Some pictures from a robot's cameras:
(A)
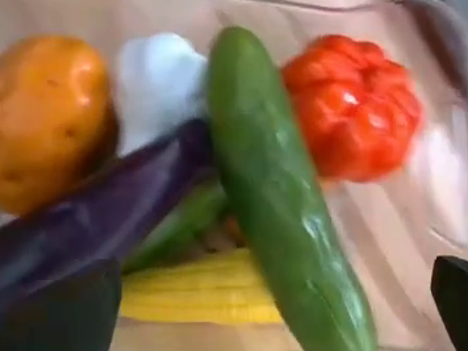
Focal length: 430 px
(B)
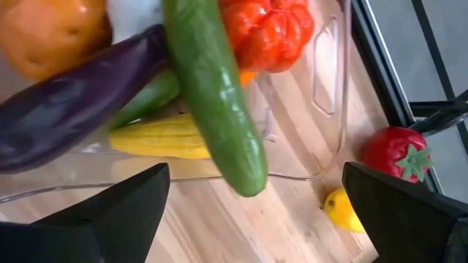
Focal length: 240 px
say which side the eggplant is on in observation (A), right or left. left
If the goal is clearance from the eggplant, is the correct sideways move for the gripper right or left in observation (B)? right
